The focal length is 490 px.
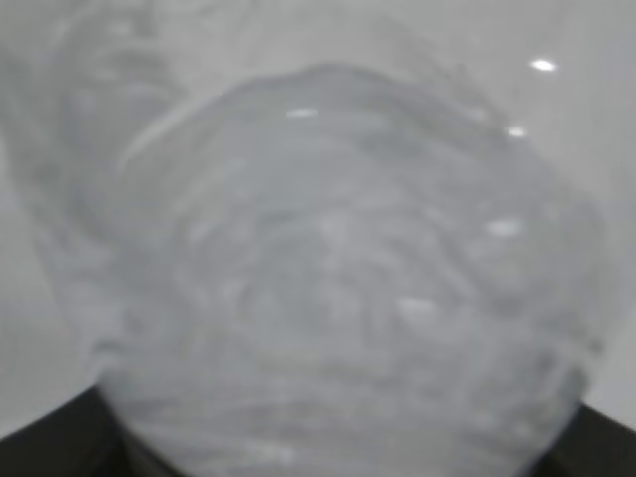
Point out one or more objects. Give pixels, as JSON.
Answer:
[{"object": "blurred bottle wall", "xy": [329, 278]}]

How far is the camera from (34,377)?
10.63 inches

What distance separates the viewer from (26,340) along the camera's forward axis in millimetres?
278
